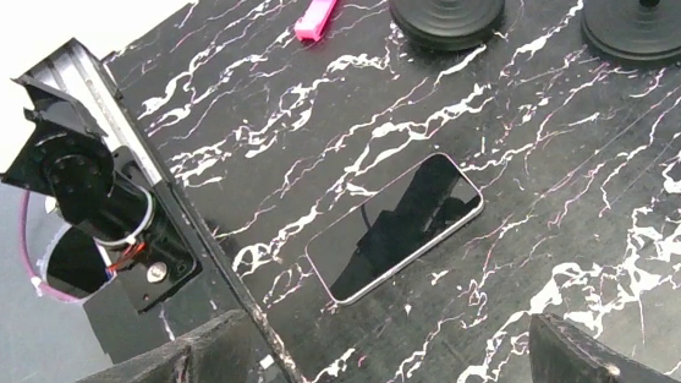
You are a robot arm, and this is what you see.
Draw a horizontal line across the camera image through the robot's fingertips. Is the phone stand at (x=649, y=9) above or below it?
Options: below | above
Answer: above
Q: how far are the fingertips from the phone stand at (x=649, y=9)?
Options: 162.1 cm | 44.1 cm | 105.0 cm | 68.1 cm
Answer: 44.1 cm
